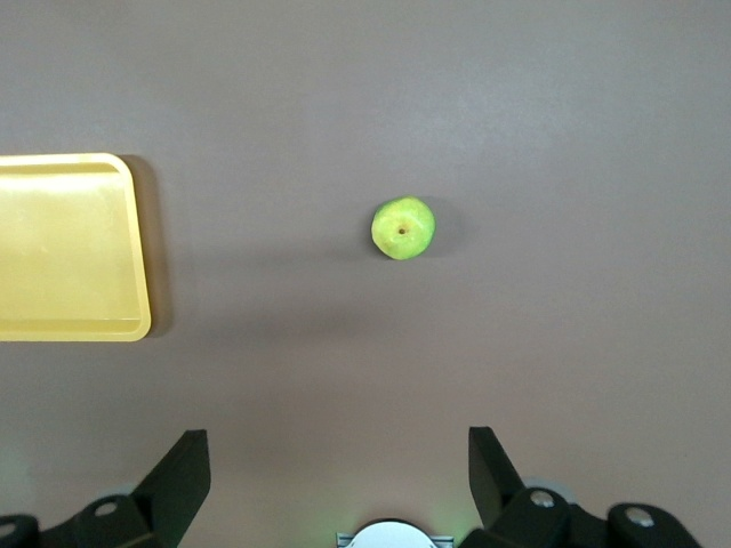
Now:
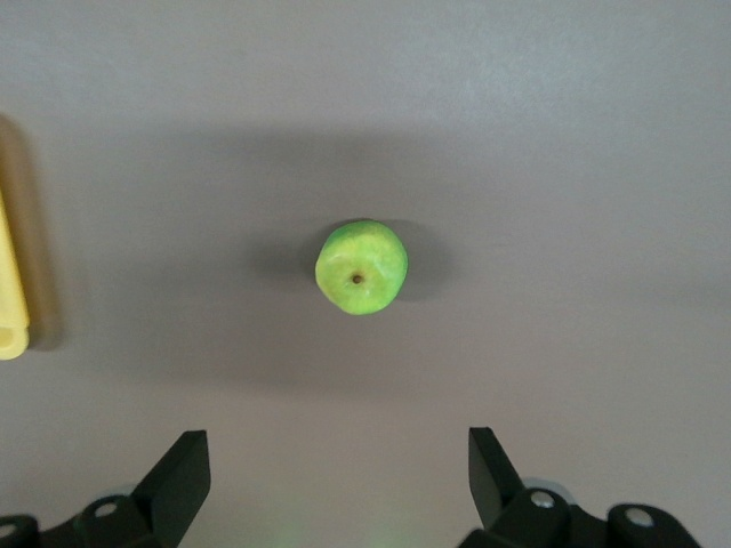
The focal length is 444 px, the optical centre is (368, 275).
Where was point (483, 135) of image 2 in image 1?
[475, 129]
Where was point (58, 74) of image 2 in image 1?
[182, 124]
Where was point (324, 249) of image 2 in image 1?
[377, 214]
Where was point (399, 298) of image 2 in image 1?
[431, 250]
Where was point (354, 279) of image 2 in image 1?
[400, 231]
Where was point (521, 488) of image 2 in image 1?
on the gripper
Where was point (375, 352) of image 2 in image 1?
[417, 301]
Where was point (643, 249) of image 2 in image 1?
[599, 194]
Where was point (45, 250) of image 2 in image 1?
[163, 252]
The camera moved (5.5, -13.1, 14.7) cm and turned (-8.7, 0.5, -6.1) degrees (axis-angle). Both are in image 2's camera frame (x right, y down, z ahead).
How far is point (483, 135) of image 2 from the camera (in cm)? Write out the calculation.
Match in image 1: (475, 129)
Lens distortion: small
Without the rotation = (475, 129) rotated by (8.7, -0.5, 6.1) degrees = (497, 63)
Parallax in y = 63 − 135 = -72 px
Pixels from centre = 63 − 275 = -212 px
Depth = (focal length × move down − pixels from centre × move ahead) / parallax = (444 × (-13.1) − (-212) × 14.7) / (-72) = (-5816.4 − (-3116.4)) / (-72) = -2700 / (-72) = 37.5 cm
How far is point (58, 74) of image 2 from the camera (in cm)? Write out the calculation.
Match in image 1: (182, 124)
Lens distortion: small
Without the rotation = (182, 124) rotated by (8.7, -0.5, 6.1) degrees = (186, 22)
Parallax in x = 186 − 58 = 128 px
Pixels from centre = 186 − 368 = -182 px
Depth = (focal length × move right − pixels from centre × move ahead) / parallax = (444 × 5.5 − (-182) × 14.7) / 128 = (2442 − (-2675.4)) / 128 = 5117.4 / 128 = 40.0 cm
